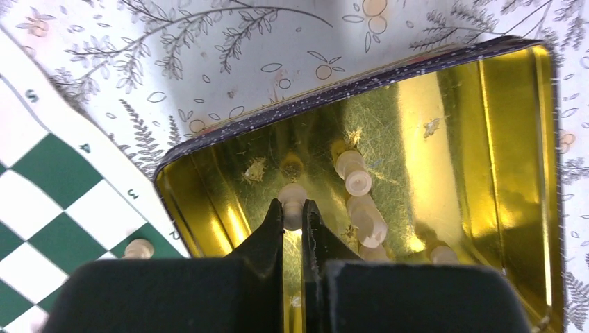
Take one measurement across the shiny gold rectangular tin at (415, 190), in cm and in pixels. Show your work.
Physical span ≈ 17.5 cm
Edges: (162, 199), (557, 185)
Apparent span = √((557 - 162)² + (199 - 185)²) = 395 px
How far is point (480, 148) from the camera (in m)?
0.176
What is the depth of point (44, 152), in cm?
17.4
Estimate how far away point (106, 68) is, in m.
0.162
